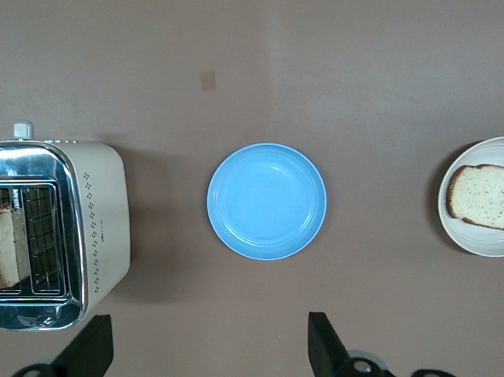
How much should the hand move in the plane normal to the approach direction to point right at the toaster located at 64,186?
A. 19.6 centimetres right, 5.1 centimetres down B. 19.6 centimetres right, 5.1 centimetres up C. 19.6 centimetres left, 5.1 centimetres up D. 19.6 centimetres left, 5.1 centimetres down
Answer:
C
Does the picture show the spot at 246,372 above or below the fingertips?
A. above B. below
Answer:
B
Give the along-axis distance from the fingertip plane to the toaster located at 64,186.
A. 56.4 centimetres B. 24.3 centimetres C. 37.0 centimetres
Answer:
B
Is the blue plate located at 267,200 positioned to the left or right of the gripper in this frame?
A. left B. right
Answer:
B
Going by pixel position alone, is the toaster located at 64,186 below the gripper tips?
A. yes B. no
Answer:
B
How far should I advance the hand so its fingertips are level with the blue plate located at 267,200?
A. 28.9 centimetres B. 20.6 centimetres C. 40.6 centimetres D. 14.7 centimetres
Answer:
C
